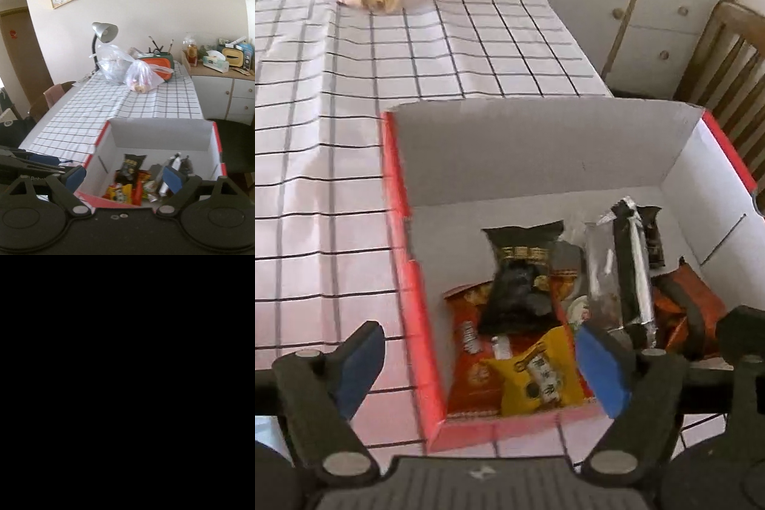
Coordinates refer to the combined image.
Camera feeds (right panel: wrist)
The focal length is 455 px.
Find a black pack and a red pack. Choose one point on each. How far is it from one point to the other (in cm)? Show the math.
Black pack: at (519, 279), depth ~ 28.9 cm
Red pack: at (467, 345), depth ~ 29.0 cm
Gap in the image plane ~ 5.6 cm
Depth gap = 29.0 - 28.9 = 0.1 cm
Straight-line distance = sqrt(gap in the image plane**2 + depth gap**2) = sqrt(5.6**2 + 0.1**2) = 5.6 cm
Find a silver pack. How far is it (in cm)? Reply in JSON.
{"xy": [613, 279], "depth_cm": 32.7}
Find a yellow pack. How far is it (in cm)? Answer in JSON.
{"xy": [537, 379], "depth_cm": 26.2}
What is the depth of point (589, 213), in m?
0.410
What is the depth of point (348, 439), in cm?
6.5
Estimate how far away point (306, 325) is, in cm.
30.7
